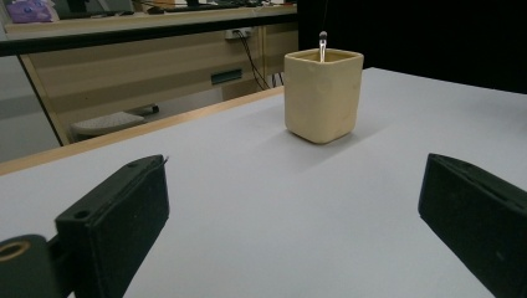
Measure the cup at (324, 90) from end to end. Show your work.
Actual size ≈ 10.4 cm
Edges: (324, 62), (324, 143)
Apparent size = 143 - 62 = 81 px
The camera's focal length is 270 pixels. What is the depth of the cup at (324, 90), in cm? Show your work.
Distance from the camera = focal length * actual size / apparent size = 270 * 10.4 / 81 = 34.7 cm
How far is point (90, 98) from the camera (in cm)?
125.4
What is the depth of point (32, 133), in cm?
114.3
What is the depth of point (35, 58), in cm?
107.9
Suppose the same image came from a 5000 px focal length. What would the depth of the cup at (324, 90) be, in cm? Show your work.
Distance from the camera = focal length * actual size / apparent size = 5000 * 10.4 / 81 = 642.0 cm
